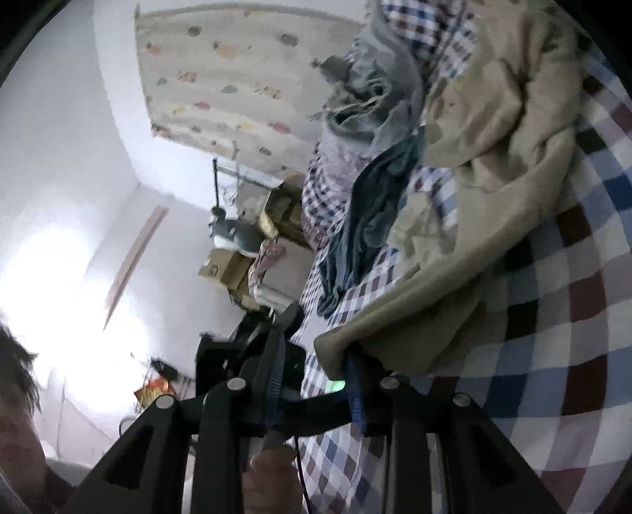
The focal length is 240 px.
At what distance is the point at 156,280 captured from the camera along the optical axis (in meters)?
2.18

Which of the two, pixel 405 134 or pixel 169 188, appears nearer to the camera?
pixel 405 134

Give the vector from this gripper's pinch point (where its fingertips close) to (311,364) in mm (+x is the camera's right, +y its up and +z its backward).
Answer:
(-3, -154, -356)

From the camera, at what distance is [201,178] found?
202.2cm

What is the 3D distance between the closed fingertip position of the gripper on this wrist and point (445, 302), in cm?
8.3

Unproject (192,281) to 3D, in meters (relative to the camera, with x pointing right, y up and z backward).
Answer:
(-1.202, -0.081, -2.254)

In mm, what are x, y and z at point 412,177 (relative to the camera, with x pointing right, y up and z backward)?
(168, 160, -362)

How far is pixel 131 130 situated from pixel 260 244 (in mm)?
1840

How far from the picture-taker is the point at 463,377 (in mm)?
128

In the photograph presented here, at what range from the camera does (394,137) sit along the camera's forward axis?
0.46 metres

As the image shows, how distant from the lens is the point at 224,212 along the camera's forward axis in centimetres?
192.3

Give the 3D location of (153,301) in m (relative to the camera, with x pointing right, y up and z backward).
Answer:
(-1.625, -0.285, -2.112)

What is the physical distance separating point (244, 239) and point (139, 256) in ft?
4.74

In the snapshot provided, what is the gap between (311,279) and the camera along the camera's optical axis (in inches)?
43.01

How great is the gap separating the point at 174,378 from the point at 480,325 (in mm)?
2510

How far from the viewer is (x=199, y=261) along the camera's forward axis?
7.635 feet

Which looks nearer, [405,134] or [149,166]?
[405,134]

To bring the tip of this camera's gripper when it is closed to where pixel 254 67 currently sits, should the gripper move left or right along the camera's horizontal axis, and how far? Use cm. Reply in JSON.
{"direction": "left", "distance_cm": 30.9}

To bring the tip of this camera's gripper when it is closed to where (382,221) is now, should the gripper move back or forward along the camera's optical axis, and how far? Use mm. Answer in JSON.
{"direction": "forward", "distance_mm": 280}

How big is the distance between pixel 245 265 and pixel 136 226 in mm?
1639

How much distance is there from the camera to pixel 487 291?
141mm

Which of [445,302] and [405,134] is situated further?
[405,134]

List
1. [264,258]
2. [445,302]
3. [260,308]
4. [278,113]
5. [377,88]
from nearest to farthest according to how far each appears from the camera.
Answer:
[445,302], [377,88], [278,113], [264,258], [260,308]

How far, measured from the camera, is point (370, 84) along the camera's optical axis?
43.0 centimetres

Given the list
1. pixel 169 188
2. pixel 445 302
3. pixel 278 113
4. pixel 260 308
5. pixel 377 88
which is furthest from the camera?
pixel 169 188

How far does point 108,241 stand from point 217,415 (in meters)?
3.21

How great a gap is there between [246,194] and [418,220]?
1.81 metres
